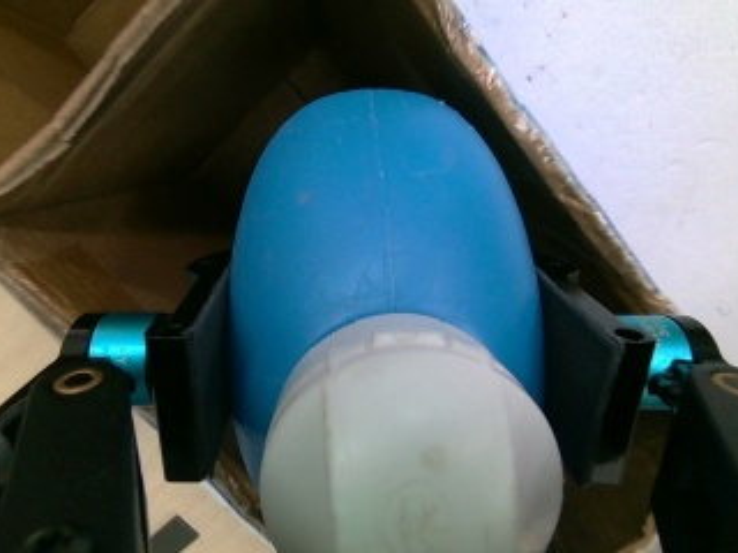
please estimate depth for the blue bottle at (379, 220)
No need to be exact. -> 79 mm.
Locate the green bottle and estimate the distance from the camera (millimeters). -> I can't tell, because I don't see any green bottle.
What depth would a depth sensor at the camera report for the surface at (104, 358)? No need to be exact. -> Close to 74 mm.
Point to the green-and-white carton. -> There isn't a green-and-white carton in this view.
